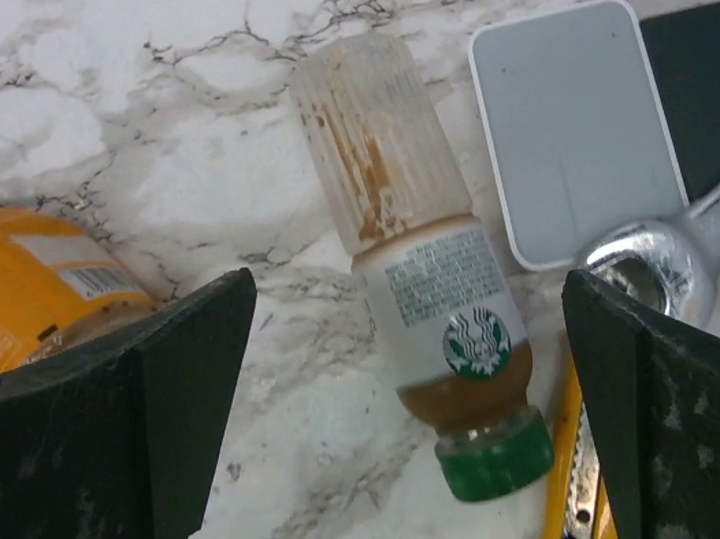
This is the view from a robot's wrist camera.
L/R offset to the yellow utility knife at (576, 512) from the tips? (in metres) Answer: Right: 0.061 metres
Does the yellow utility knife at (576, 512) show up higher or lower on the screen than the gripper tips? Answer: Lower
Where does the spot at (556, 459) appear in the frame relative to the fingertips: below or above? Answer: Below
